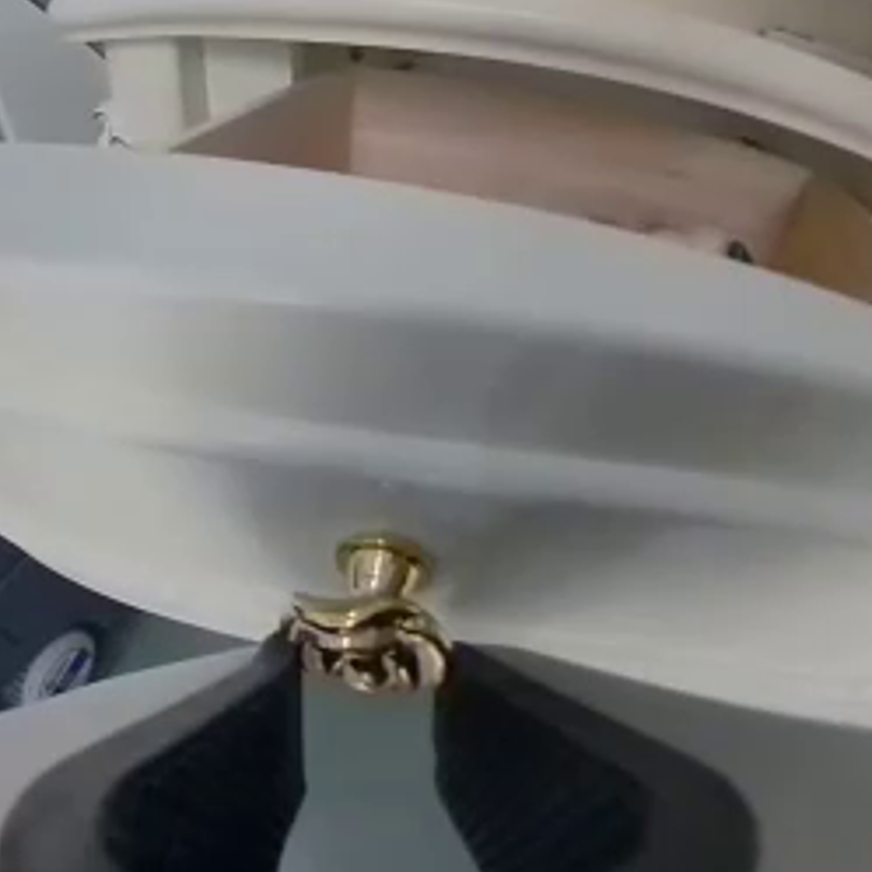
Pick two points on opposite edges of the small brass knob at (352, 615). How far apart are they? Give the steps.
True size ~ 2.5 cm
Opposite edges: (287, 622), (420, 609)
Size in the image = sqrt((420 - 287)**2 + (622 - 609)**2) = 134 px
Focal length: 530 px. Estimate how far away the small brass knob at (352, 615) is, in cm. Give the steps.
Distance = focal length * true size / size in the image = 530 * 2.5 / 134 = 9.9 cm
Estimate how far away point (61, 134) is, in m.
0.452
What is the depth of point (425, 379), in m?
0.077
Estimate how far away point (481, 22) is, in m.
0.192
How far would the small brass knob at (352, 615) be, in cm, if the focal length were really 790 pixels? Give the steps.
Distance = focal length * true size / size in the image = 790 * 2.5 / 134 = 14.7 cm
